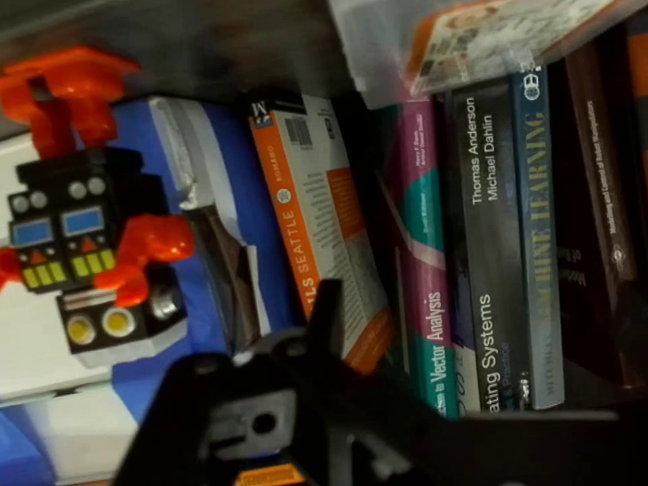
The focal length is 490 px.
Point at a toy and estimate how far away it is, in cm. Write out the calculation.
Location: (81, 219)
Opposite edges: (70, 351), (88, 49)
Apparent span = √((88 − 70)² + (351 − 49)²) = 303 px
Actual span ≈ 9.4 cm
Distance = focal length × actual span ÷ apparent span = 490 × 9.4 ÷ 303 = 15.2 cm
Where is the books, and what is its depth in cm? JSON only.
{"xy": [536, 216], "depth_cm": 28.7}
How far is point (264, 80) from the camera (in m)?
0.238
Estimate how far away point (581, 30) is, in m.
0.197
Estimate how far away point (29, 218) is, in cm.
14.9
